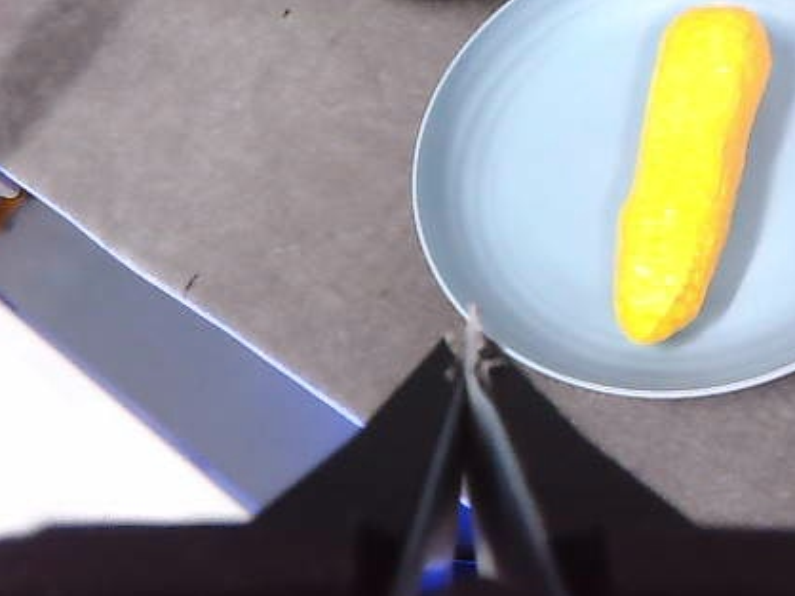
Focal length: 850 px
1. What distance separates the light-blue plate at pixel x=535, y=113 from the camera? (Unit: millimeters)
about 369 mm
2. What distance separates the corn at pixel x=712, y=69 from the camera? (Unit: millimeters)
about 305 mm
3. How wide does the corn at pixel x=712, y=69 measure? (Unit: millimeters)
about 35 mm
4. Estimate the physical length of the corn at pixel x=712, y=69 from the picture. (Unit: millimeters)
about 127 mm
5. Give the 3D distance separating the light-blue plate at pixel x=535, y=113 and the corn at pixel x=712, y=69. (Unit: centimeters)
about 8.6 cm
